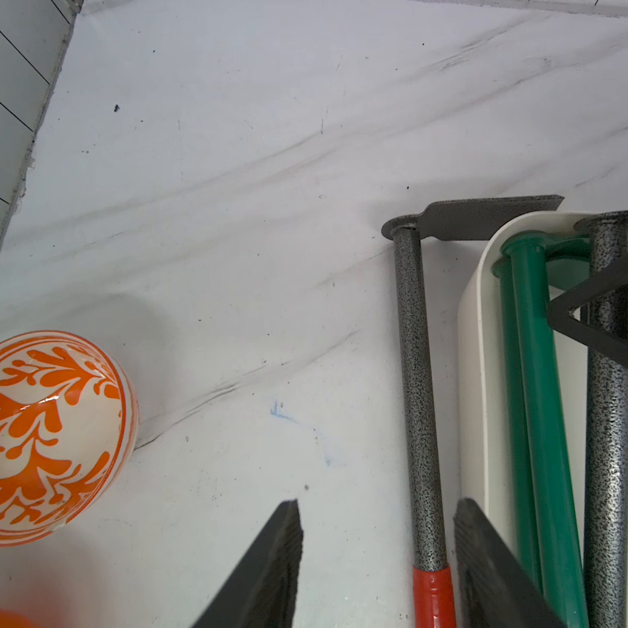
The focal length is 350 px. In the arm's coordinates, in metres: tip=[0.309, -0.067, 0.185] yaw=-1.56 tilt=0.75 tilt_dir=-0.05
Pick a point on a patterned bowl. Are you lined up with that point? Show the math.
Patterned bowl: pixel (34, 424)
Where the gripper would land, going straight down: (347, 456)
Gap right in the image ~ -0.214 m
Gap up in the image ~ 0.022 m
Image right, in the arm's axes = (cos(yaw), sin(yaw)) = (cos(-1.56), sin(-1.56)) = (0.011, -1.000)
Image up, in the arm's axes = (-sin(yaw), cos(yaw)) = (1.000, 0.011)
Move = gap right * image right + gap up * image up = -0.214 * (0.011, -1.000) + 0.022 * (1.000, 0.011) = (0.020, 0.214) m
Target = tip + move = (0.309, -0.067) + (0.020, 0.214) = (0.329, 0.147) m
Distance to move = sqrt(0.020**2 + 0.214**2) = 0.215 m
Lined up (within 0.02 m)? 0.215 >= 0.02, so no
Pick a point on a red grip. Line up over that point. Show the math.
Red grip: pixel (432, 583)
Where the gripper would land, going straight down: (347, 456)
Gap right in the image ~ 0.055 m
Gap up in the image ~ -0.071 m
Image right, in the arm's axes = (cos(yaw), sin(yaw)) = (cos(-1.56), sin(-1.56)) = (0.011, -1.000)
Image up, in the arm's axes = (-sin(yaw), cos(yaw)) = (1.000, 0.011)
Move = gap right * image right + gap up * image up = 0.055 * (0.011, -1.000) + (-0.071) * (1.000, 0.011) = (-0.070, -0.056) m
Target = tip + move = (0.309, -0.067) + (-0.070, -0.056) = (0.239, -0.123) m
Distance to move = sqrt((-0.070)**2 + (-0.056)**2) = 0.090 m
Lined up to begin with (within 0.02 m)? 0.090 >= 0.02, so no
